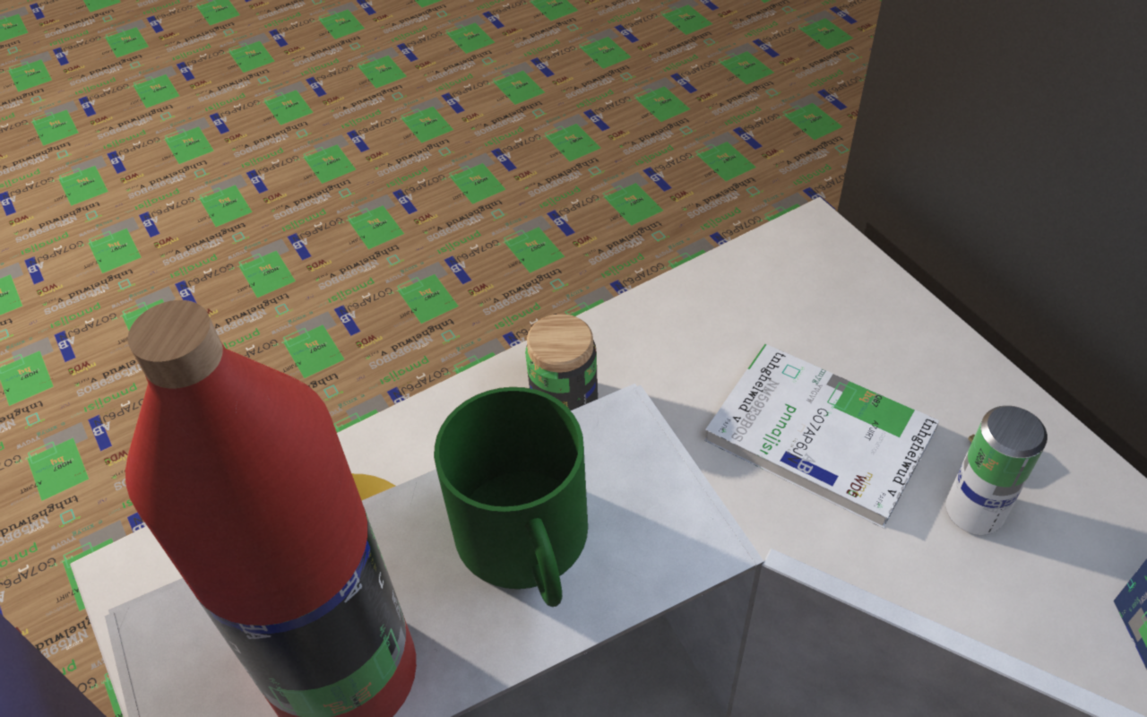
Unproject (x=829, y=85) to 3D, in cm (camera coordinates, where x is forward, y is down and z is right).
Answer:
(251.8, -64.9, 60.9)

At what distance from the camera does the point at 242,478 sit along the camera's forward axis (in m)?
0.417

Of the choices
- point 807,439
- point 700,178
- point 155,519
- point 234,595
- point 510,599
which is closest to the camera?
point 155,519

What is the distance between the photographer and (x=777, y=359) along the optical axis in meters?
1.080

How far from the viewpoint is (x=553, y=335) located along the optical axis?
3.290 feet

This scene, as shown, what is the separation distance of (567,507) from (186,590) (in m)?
0.254

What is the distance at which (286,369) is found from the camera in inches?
79.86

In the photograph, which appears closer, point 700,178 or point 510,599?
point 510,599

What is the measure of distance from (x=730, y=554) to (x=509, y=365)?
48.8cm

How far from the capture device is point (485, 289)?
7.028ft

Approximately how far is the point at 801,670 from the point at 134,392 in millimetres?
1615

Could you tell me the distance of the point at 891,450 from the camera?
1.005 m

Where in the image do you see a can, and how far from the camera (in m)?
(996, 469), 0.886 m

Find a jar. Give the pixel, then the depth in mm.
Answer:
(563,359), 984 mm

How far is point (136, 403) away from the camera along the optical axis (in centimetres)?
199.0

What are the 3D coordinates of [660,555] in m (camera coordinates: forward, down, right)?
(0.672, 0.125, 0.055)

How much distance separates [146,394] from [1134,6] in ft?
2.667

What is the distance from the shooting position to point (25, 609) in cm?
172.9

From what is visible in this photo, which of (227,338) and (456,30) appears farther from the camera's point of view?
(456,30)
